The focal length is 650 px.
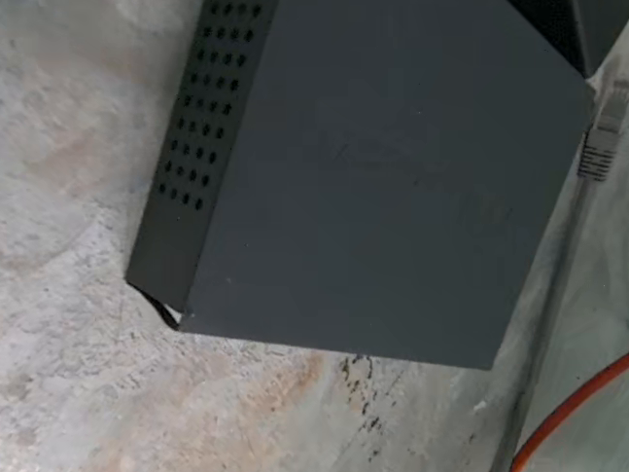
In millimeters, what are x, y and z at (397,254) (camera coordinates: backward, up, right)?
(-196, -6, 22)

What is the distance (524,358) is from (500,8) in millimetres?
198

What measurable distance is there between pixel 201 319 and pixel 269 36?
0.194 ft

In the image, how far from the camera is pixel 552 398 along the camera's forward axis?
39.3 cm

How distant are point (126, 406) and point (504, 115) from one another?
140 millimetres

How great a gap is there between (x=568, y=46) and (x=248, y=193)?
0.147 m

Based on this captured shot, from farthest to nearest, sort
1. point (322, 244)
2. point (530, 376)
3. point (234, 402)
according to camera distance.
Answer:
point (530, 376) > point (234, 402) > point (322, 244)

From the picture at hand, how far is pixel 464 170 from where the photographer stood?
0.210 m

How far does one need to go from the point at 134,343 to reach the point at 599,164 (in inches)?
9.92

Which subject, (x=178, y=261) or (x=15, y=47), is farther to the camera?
(x=178, y=261)

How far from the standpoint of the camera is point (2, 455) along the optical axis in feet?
0.472

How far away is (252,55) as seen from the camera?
0.465 feet

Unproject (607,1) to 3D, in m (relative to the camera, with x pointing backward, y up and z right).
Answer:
(-0.245, 0.072, 0.094)

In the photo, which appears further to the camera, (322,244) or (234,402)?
(234,402)

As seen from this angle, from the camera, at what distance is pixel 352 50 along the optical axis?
16.1cm

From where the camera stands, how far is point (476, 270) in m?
0.232

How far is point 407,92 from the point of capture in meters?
0.180

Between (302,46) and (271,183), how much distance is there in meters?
0.029

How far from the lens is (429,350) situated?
22.5cm

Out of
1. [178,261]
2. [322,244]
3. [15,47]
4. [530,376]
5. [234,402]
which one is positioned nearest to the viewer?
[15,47]

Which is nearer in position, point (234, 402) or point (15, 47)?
point (15, 47)

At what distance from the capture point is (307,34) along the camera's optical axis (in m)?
0.149

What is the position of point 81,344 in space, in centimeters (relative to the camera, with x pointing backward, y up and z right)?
(-15.3, -2.5, -5.8)
